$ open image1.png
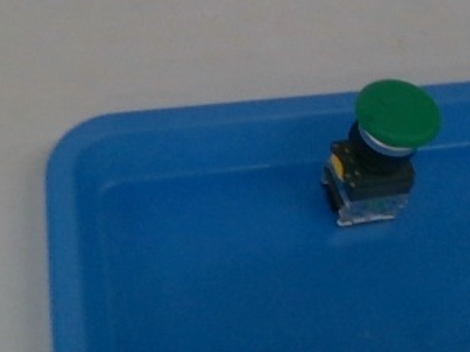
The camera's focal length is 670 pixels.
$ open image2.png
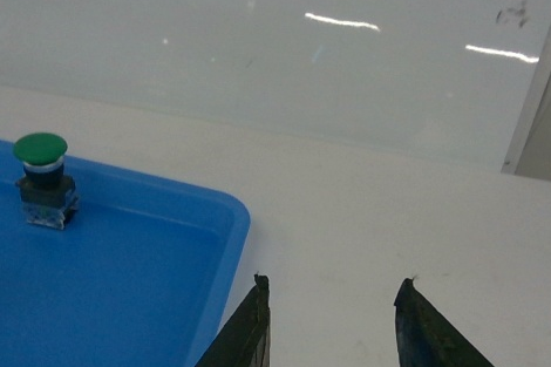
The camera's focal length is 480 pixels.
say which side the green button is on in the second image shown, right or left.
left
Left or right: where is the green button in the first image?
right
